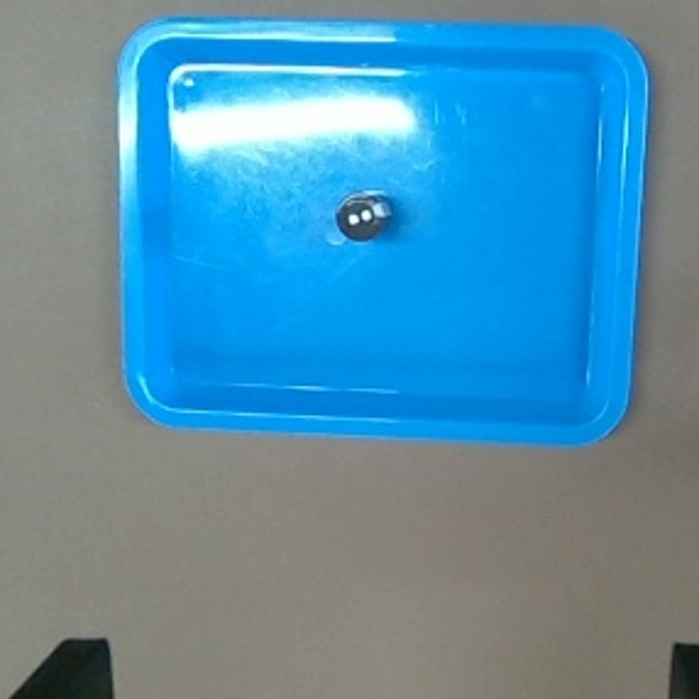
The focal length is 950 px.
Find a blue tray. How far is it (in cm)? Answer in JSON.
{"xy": [380, 218], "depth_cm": 58.8}
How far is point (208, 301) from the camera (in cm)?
64.5
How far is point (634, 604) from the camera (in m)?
0.666
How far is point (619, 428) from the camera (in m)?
0.646
